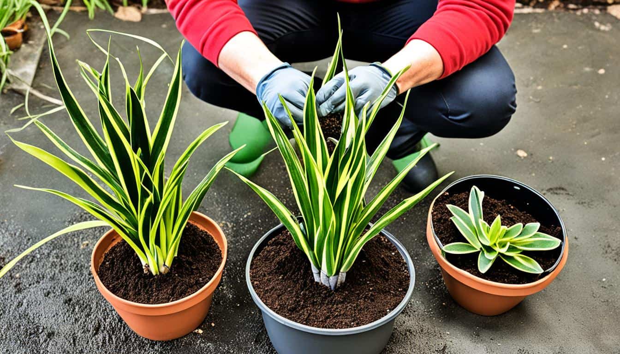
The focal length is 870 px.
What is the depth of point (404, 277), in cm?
136.9
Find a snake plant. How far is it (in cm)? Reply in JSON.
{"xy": [336, 183], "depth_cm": 125.2}
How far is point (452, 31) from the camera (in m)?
1.414
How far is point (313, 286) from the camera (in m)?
1.354
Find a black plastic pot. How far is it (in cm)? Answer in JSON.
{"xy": [515, 198], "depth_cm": 152.3}
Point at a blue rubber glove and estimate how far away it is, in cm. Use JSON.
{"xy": [360, 89], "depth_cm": 134.4}
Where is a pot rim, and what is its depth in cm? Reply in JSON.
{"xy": [340, 330], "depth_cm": 126.7}
